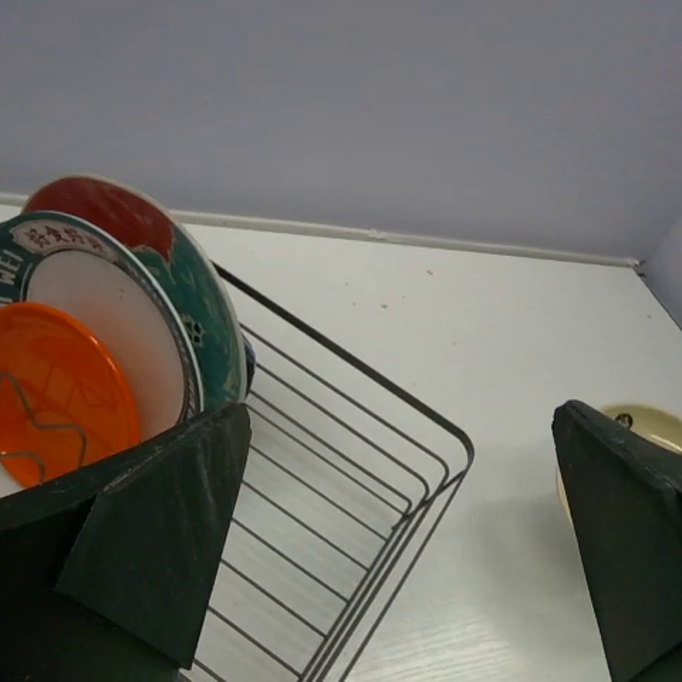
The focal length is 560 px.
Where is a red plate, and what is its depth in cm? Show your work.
Position in the image: (107, 213)
Edges: (66, 178), (244, 372)
Size in the image = √((244 - 66)² + (372 - 178)²) = 263 px
Actual size ≈ 16.5 cm
Distance = focal length × actual size / size in the image = 560 × 16.5 / 263 = 35.1 cm
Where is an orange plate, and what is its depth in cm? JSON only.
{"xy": [50, 398], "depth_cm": 37.3}
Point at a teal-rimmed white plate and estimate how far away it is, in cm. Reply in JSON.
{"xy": [157, 320], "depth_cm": 35.1}
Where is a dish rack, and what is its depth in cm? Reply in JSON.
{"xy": [391, 469], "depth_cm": 53.1}
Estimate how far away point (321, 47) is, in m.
0.600
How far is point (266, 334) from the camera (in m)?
0.593
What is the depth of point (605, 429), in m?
0.118
